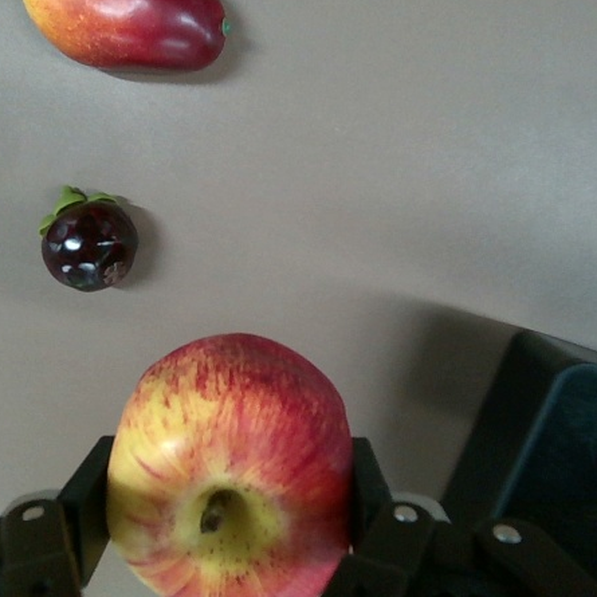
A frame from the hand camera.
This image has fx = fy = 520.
Edge to edge, how wide is the small dark fruit at x=89, y=243?
Options: 0.059 metres | 0.033 metres
-> 0.059 metres
So how far is the apple at x=232, y=468 from the small dark fruit at x=89, y=243?
Options: 0.231 metres | 0.437 metres
-> 0.231 metres
